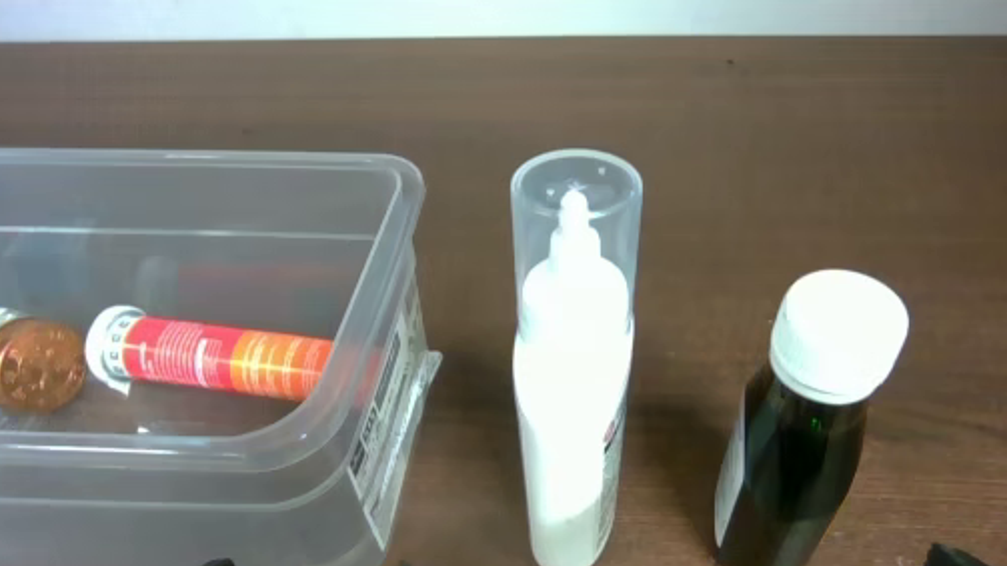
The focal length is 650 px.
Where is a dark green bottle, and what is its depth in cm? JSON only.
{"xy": [839, 329], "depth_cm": 15.4}
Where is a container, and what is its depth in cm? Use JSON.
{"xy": [151, 481], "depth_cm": 16.5}
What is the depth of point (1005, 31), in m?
0.553
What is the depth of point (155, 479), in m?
0.164
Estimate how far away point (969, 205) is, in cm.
38.1
